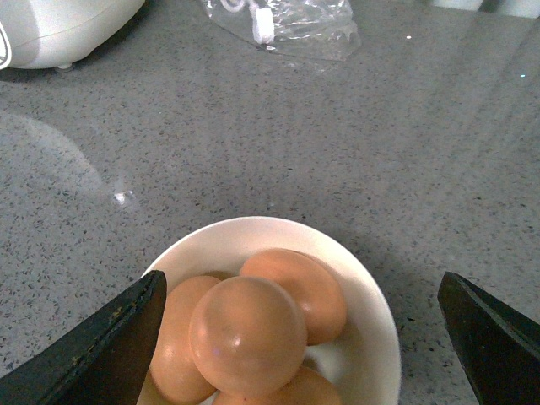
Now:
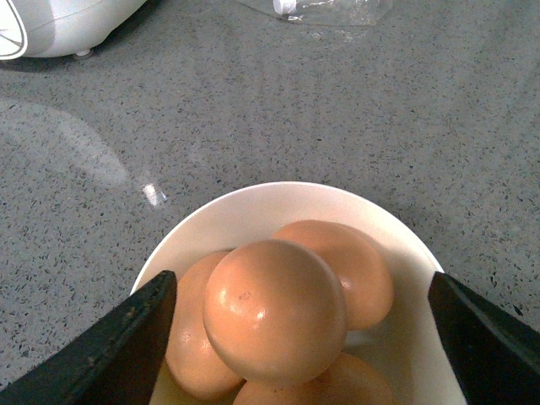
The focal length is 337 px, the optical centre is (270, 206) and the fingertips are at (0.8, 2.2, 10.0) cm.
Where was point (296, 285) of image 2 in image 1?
[266, 319]
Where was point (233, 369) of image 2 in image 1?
[212, 382]
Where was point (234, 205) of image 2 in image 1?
[213, 236]
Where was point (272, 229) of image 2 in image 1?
[246, 254]
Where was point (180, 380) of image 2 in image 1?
[163, 389]
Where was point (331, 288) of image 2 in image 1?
[294, 319]
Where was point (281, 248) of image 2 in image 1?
[255, 287]
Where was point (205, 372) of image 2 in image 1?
[185, 382]
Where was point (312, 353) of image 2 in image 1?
[277, 371]
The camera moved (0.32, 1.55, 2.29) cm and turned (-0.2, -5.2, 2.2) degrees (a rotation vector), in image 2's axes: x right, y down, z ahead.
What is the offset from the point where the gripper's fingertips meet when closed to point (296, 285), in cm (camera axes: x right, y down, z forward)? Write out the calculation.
In image 1: (266, 319)
Lens distortion: small
With the camera's turn undone = (266, 319) rotated by (0.2, 5.2, -2.2) degrees = (301, 318)
Shift in y = 318 - 285 = 33 px
Pixels from centre = 318 - 206 = 112 px
Depth = (focal length × move down - pixels from centre × move ahead) / shift = (337 × 1.55 - 112 × 2.29) / 33 = (522.35 - 256.48) / 33 = 265.87 / 33 = 8.1 cm
Right of the camera = (x - centre x) × depth / focal length = (296 - 270) × 8.1 / 337 = 0.6 cm
Down from the camera = (y - centre y) × depth / focal length = (285 - 206) × 8.1 / 337 = 1.9 cm
From the fingertips = (right, down, depth) - fingertips = (0.6, 1.9, 8.1) - (0.8, 2.2, 10.0) = (-0.2, -0.3, -1.9) cm
Would the fingertips close on that exact spot? maybe
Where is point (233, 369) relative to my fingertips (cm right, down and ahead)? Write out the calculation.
In image 1: (212, 382)
Lens distortion: small
With the camera's turn undone = (212, 382) rotated by (0.2, 5.2, -2.2) degrees = (250, 380)
Shift in x = 250 - 233 = 17 px
Pixels from centre = 250 - 270 = -20 px
Depth = (focal length × move right - pixels from centre × move ahead) / shift = (337 × 0.32 - (-20) × 2.29) / 17 = (107.84 - (-45.8)) / 17 = 153.64 / 17 = 9.0 cm
Right of the camera = (x - centre x) × depth / focal length = (233 - 270) × 9.0 / 337 = -1.0 cm
Down from the camera = (y - centre y) × depth / focal length = (369 - 206) × 9.0 / 337 = 4.4 cm
From the fingertips = (right, down, depth) - fingertips = (-1.0, 4.4, 9.0) - (0.8, 2.2, 10.0) = (-1.8, 2.2, -1.0) cm
Would the fingertips close on that exact spot? maybe
